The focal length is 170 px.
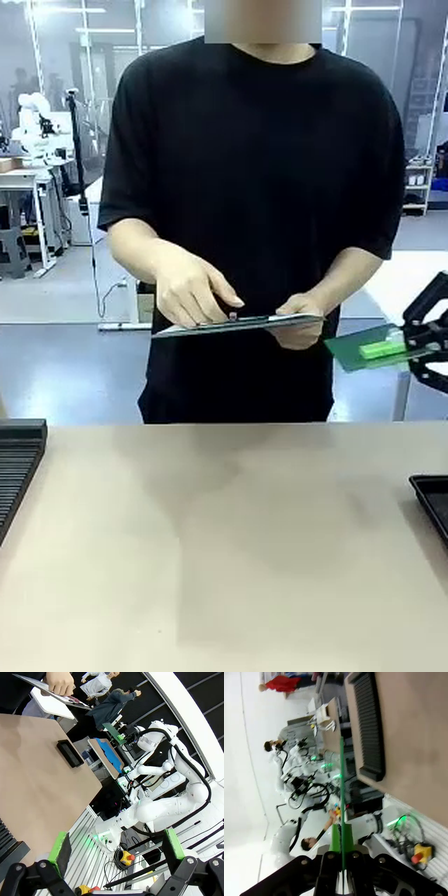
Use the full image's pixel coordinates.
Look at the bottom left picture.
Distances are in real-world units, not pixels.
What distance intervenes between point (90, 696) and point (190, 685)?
118.09 inches

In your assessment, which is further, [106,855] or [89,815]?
[89,815]

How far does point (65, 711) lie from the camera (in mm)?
1502

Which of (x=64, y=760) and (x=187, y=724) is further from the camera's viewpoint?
(x=187, y=724)

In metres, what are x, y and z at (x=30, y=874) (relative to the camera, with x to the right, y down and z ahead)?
(-0.055, 0.060, 0.093)

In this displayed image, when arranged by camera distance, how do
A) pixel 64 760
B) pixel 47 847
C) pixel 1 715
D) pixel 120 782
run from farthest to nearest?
pixel 120 782
pixel 64 760
pixel 1 715
pixel 47 847

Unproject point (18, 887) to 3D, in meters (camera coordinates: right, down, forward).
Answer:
(-0.057, 0.062, 0.077)

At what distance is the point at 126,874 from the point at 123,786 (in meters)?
1.255

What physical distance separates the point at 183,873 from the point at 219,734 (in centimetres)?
528.5

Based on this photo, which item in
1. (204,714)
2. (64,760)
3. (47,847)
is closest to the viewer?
(47,847)

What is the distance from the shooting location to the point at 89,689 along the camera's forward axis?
2.855 meters

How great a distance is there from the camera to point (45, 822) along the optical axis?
0.537 meters

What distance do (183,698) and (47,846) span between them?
480.0cm

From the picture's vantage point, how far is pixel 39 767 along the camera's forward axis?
676 mm

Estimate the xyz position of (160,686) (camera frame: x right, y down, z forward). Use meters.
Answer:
(1.294, -2.663, 3.963)

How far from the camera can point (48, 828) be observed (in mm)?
532

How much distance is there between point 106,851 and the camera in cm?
98.2

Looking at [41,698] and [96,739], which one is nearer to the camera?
[41,698]

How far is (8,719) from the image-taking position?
2.087ft

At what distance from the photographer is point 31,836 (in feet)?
1.480

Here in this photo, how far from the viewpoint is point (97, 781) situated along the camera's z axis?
45.36 inches

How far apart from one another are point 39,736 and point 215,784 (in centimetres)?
484.5

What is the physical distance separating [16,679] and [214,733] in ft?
16.451
